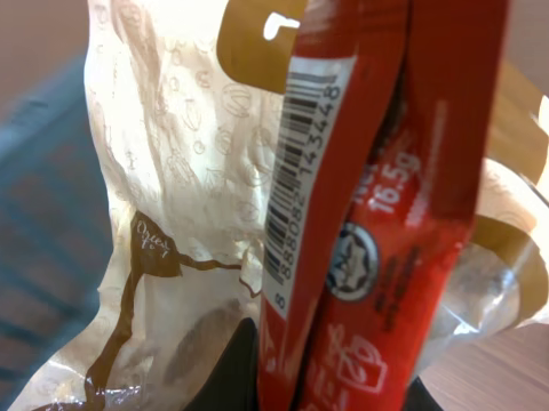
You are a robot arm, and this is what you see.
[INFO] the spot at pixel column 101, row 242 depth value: 16.0 inches
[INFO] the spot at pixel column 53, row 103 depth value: 10.9 inches
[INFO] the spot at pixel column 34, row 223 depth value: 12.1 inches
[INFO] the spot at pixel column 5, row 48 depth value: 13.1 inches
